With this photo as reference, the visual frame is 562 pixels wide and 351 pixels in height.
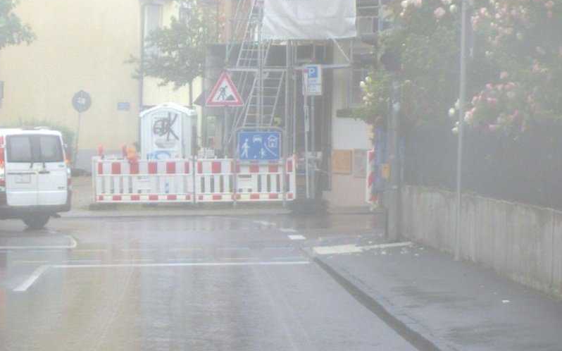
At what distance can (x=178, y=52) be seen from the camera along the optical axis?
260 ft

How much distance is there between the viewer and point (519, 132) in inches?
973

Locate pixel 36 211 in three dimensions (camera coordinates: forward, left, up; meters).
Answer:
(43.43, 4.39, -0.65)

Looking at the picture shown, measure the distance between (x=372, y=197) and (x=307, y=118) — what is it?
2177mm

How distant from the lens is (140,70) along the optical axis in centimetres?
7674

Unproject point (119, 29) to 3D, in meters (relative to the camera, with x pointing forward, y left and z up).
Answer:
(76.81, 5.16, 4.64)

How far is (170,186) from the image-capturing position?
168ft

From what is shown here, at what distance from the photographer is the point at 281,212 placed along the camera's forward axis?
51005 mm

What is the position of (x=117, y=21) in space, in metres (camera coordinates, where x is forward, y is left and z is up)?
(76.85, 5.21, 4.87)

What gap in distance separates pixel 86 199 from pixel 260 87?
27.0 feet

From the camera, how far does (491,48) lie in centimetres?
2755

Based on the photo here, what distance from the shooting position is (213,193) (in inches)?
2009

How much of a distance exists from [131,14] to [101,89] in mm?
6992

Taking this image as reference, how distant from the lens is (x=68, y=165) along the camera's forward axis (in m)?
43.5

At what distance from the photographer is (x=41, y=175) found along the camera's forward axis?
141 ft
